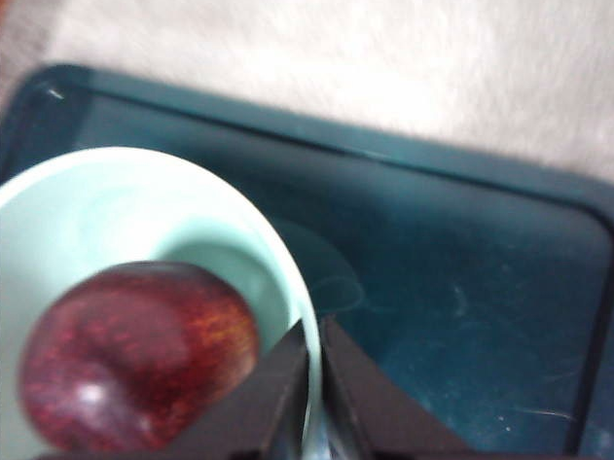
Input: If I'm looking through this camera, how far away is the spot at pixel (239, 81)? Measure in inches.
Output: 7.3 inches
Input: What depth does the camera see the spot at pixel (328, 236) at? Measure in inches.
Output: 6.4 inches
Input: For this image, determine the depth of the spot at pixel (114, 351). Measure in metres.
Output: 0.107 metres
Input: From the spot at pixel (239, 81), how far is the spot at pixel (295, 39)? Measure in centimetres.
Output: 2.9 centimetres
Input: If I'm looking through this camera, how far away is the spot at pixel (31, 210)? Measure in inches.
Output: 4.9 inches
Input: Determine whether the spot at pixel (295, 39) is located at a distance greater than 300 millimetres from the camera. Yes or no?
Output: no
